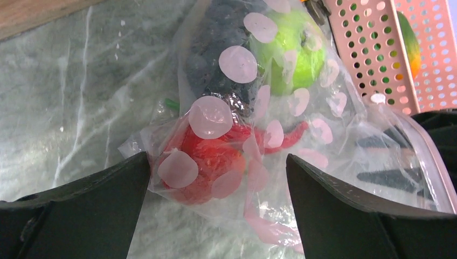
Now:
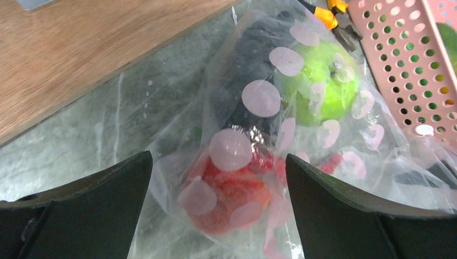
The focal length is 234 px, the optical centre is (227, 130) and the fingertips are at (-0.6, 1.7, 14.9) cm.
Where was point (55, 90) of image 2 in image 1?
[9, 8]
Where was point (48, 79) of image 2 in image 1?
out of view
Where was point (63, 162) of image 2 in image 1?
[18, 95]
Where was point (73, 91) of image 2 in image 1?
[31, 14]
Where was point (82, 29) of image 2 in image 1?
out of view
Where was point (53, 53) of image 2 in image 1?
out of view
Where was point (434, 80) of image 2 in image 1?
[388, 56]
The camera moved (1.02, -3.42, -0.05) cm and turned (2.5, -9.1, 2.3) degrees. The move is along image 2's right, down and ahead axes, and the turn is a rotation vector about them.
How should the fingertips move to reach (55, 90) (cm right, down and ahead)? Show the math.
In image 1: (9, 8)
Lens distortion: small
Without the rotation = (9, 8) rotated by (-2.5, 9.1, -2.3) degrees = (69, 41)
Shift in y = 41 - 90 = -49 px
Pixels from centre = 41 - 130 = -89 px
Depth = (focal length × move down - pixels from centre × move ahead) / shift = (234 × (-3.42) - (-89) × (-0.05)) / (-49) = (-800.28 - 4.45) / (-49) = -804.73 / (-49) = 16.4 cm
Right of the camera ≈ -12.3 cm
Down from the camera ≈ -2.9 cm
Offset = (right, down, depth) - fingertips = (-12.3, -2.9, 16.4) - (-0.6, 1.7, 14.9) = (-11.7, -4.6, 1.5) cm
Between the fingers? no
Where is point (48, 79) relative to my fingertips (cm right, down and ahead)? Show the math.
In image 1: out of view, so can't triangulate
Depth by eye ≈ 16.3 cm
Right of the camera ≈ -12.7 cm
Down from the camera ≈ -3.7 cm
Offset = (right, down, depth) - fingertips = (-12.7, -3.7, 16.3) - (-0.6, 1.7, 14.9) = (-12.1, -5.4, 1.4) cm
Between the fingers? no
